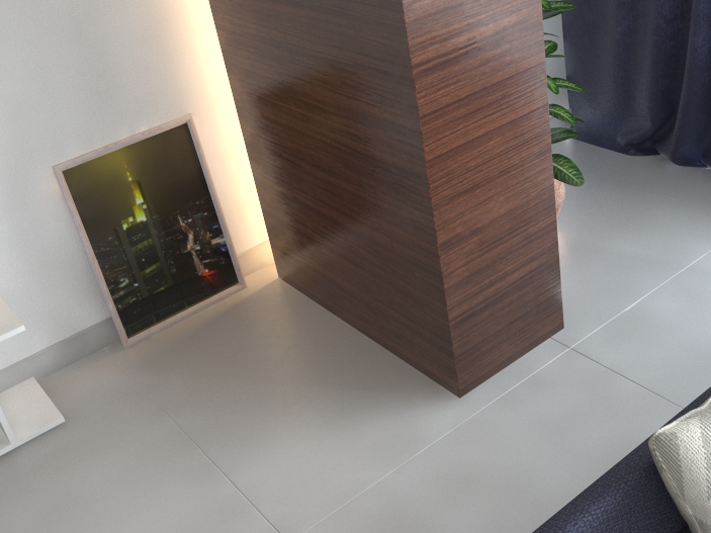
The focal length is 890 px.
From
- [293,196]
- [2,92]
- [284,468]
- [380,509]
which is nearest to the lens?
[380,509]

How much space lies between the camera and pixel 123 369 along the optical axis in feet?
10.2

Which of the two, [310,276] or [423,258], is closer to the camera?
[423,258]

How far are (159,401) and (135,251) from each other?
1.80ft

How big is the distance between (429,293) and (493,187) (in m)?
0.36

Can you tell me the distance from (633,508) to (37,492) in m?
1.82

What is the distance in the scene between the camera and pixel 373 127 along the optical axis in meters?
2.40

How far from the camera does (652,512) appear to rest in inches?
60.4

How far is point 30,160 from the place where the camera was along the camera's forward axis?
113 inches

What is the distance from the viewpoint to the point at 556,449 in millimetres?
2425

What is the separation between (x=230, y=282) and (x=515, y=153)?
136cm

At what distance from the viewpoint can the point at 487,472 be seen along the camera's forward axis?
2400 millimetres

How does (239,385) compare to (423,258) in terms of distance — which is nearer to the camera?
(423,258)

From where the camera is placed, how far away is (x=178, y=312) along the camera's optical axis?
10.8 ft

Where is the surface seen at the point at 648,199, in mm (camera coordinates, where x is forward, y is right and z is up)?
(3460, 1157, 263)

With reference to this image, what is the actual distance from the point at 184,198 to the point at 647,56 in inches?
76.0

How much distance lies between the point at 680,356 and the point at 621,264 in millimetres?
542

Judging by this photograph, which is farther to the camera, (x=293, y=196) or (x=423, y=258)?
(x=293, y=196)

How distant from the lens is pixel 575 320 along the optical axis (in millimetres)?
2893

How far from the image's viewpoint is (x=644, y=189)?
139 inches

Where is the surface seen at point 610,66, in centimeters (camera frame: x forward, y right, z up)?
(375, 109, 86)

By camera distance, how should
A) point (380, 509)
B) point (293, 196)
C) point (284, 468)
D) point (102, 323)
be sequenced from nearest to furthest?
1. point (380, 509)
2. point (284, 468)
3. point (293, 196)
4. point (102, 323)

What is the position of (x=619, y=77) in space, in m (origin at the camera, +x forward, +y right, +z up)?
(3.75, 1.13, 0.81)
